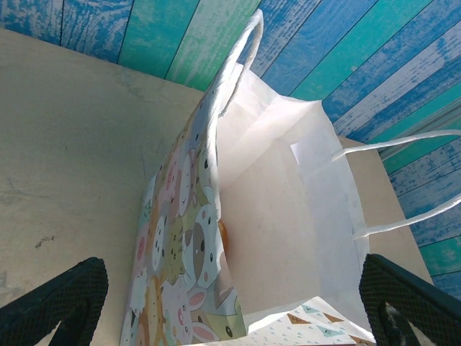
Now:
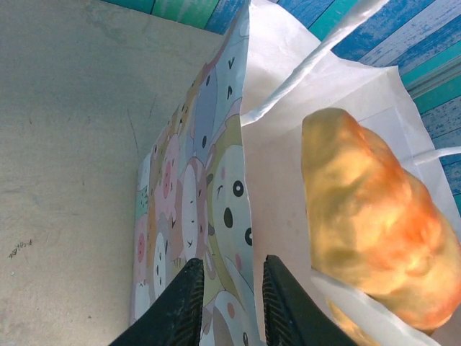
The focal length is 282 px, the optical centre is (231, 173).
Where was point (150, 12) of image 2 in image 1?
[164, 78]
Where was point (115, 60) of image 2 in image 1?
[134, 109]
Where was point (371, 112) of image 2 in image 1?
[310, 135]
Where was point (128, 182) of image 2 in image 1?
[135, 200]
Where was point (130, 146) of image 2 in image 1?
[139, 173]
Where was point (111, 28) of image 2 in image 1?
[133, 87]
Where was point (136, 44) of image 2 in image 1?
[151, 99]
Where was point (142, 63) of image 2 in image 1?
[154, 112]
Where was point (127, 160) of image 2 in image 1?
[136, 183]
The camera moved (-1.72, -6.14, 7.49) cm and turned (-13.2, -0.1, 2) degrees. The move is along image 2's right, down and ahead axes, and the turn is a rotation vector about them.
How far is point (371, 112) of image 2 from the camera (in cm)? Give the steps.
Same point in image 1: (310, 135)
Lens distortion: small
With the camera's turn undone = (310, 135) rotated by (13.2, 0.1, -2) degrees = (313, 62)
Parallax in x = 313 - 371 = -58 px
Pixels from centre = 313 - 231 = 82 px
Depth = (focal length * move right - pixels from centre * move ahead) / parallax = (282 * (-1.72) - 82 * 7.49) / (-58) = (-485.04 - 614.18) / (-58) = -1099.22 / (-58) = 19.0 cm
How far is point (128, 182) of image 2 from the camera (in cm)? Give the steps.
Same point in image 1: (135, 200)
Lens distortion: small
With the camera's turn undone = (135, 200) rotated by (13.2, 0.1, -2) degrees = (135, 138)
Parallax in y = 138 - 182 = -44 px
Pixels from centre = 138 - 173 = -35 px
Depth = (focal length * move down - pixels from centre * move ahead) / parallax = (282 * (-6.14) - (-35) * 7.49) / (-44) = (-1731.48 - (-262.15)) / (-44) = -1469.33 / (-44) = 33.4 cm
